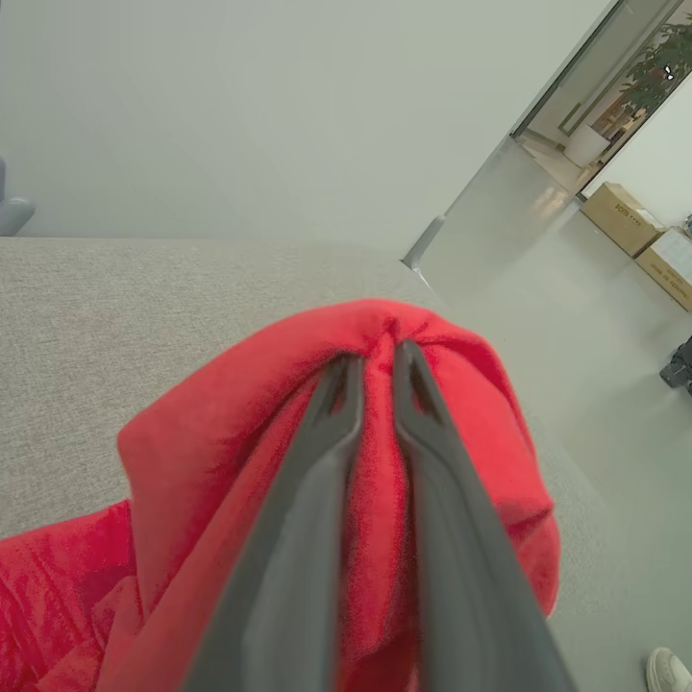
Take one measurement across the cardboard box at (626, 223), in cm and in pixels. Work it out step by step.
Real span ≈ 59.2 cm
Edges: (594, 192), (649, 244)
Span in pixels = √((649 - 594)² + (244 - 192)²) = 76 px
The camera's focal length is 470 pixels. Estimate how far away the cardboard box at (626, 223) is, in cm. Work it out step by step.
Distance from the camera = focal length · real span / span in pixels = 470 · 59.2 / 76 = 366.1 cm
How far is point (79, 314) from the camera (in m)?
0.303
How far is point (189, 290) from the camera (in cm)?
37.7
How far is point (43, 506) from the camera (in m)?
0.214
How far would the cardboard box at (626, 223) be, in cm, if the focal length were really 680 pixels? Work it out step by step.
Distance from the camera = focal length · real span / span in pixels = 680 · 59.2 / 76 = 529.7 cm
